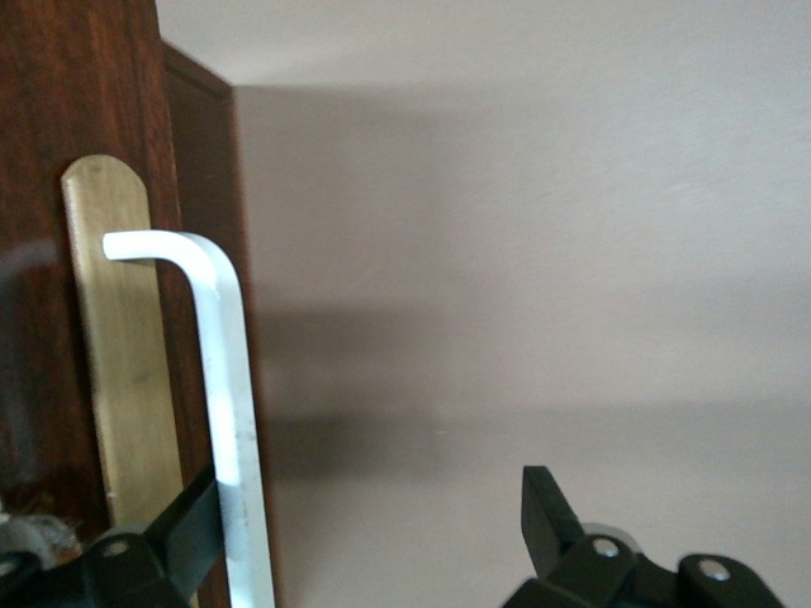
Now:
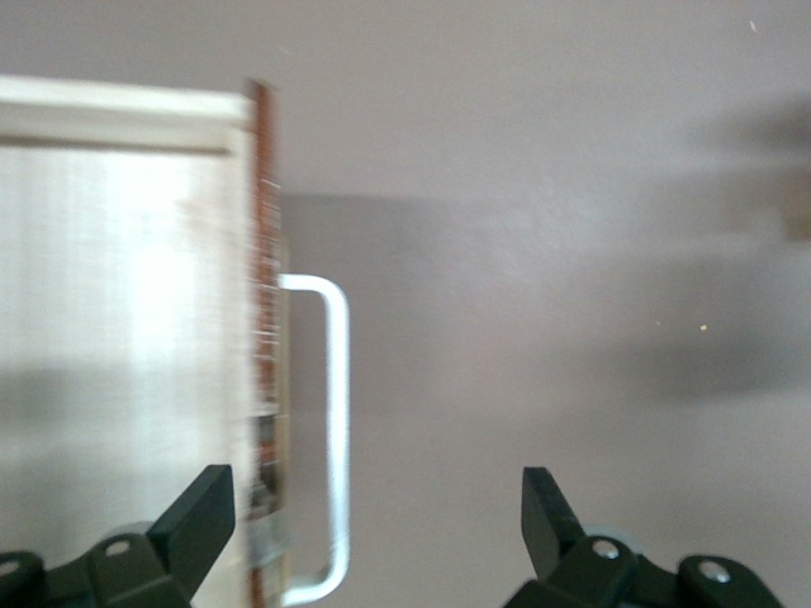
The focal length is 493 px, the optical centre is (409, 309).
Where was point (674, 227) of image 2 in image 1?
out of view
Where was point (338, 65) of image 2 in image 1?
out of view
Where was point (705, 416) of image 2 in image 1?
out of view
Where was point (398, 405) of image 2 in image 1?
[674, 417]
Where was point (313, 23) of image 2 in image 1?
out of view
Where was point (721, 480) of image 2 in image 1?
out of view
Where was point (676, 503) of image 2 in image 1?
out of view
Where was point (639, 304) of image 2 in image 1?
out of view
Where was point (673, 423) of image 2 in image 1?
out of view
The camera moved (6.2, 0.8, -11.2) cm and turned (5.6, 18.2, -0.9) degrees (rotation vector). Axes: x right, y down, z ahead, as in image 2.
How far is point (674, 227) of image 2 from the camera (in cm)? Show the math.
In image 1: out of view, so can't triangulate
Estimated depth: about 43.0 cm
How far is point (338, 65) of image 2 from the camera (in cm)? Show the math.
In image 1: out of view, so can't triangulate
Estimated depth: about 38.4 cm
